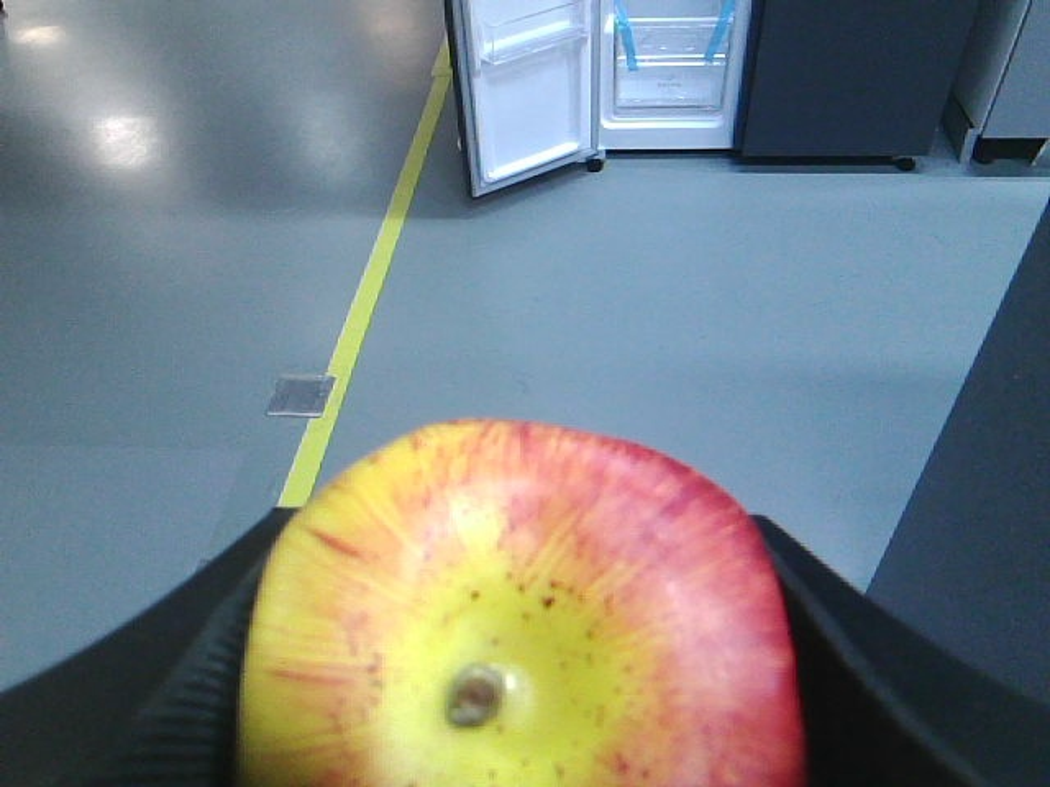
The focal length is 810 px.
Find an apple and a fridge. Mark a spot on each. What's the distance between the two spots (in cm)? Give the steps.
Apple: at (512, 602), depth ≈ 8.7 cm
Fridge: at (563, 81), depth ≈ 202.5 cm
Difference across the image ≈ 75.0 cm
Depth difference = 202.5 - 8.7 = 193.8 cm
Distance = sqrt(difference across the image^2 + depth difference^2) = sqrt(75.0^2 + 193.8^2) = 207.8 cm
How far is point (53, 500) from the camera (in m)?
1.537
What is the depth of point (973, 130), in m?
2.135
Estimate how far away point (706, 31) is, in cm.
208.9
